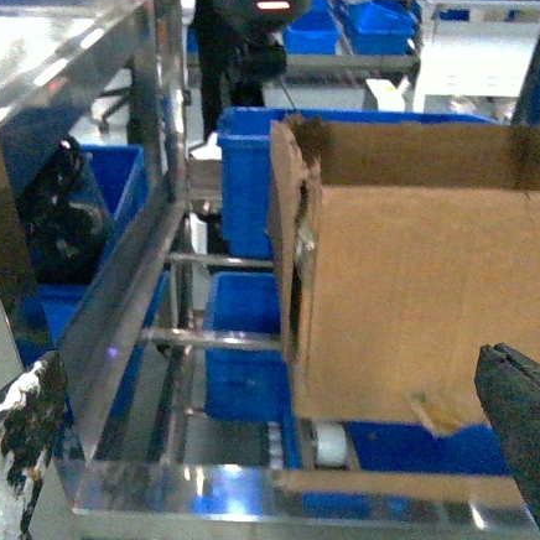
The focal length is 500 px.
**Question:** from the fingertips, is the box at (446, 281) under 400 mm away
(Y/N)
**Answer:** Y

